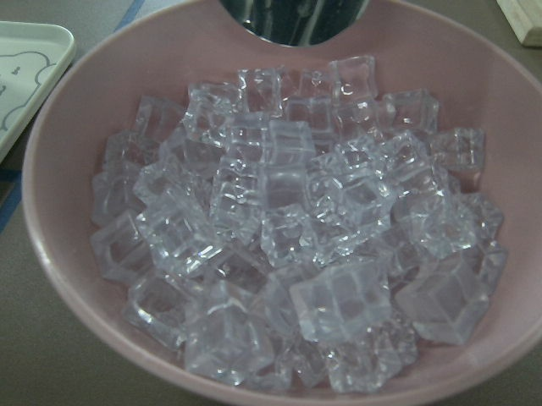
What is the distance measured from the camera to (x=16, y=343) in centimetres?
19.2

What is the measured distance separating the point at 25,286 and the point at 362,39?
0.23 m

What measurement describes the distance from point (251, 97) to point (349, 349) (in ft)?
0.43

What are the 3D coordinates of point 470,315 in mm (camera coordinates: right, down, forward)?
(70, 39, 139)

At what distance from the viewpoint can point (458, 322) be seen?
0.454 feet

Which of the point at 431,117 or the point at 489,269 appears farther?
the point at 431,117

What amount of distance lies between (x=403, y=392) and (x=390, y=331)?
0.136 feet

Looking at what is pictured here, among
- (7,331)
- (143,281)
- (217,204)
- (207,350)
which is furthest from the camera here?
(7,331)

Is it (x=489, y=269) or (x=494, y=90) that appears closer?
(x=489, y=269)

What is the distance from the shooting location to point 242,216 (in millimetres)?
164

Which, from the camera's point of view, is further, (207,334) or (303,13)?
(303,13)

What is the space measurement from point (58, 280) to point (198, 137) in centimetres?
9.3

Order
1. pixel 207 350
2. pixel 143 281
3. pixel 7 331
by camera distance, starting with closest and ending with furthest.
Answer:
pixel 207 350, pixel 143 281, pixel 7 331

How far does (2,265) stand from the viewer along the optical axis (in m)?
0.22

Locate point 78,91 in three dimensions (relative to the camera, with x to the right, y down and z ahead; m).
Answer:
(-0.080, -0.047, 0.163)

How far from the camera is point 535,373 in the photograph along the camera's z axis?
0.616 feet

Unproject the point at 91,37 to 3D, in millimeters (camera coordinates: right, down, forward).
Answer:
(-157, -147, 343)

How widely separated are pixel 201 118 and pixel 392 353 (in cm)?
12.9

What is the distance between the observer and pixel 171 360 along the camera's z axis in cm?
10.8

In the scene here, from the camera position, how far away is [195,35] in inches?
7.94

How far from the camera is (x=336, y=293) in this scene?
0.14 metres

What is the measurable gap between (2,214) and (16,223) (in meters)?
0.01

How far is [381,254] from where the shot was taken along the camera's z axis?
6.23 inches
